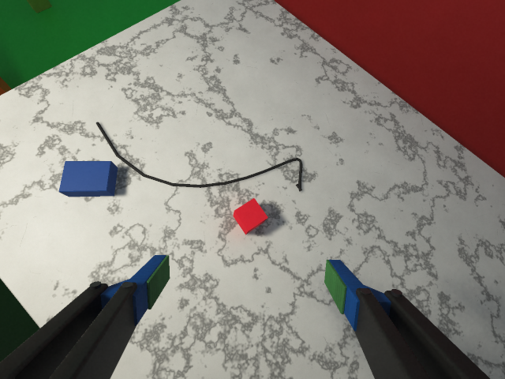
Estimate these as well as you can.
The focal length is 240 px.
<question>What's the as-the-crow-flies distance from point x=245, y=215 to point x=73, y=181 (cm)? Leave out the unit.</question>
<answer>21.5</answer>
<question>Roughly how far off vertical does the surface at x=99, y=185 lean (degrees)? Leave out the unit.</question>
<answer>90</answer>
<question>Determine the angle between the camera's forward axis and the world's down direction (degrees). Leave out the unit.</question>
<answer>20</answer>
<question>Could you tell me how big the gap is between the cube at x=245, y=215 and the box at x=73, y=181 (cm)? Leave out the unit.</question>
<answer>15.9</answer>
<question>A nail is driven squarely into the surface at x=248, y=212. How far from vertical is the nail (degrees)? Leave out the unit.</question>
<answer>0</answer>
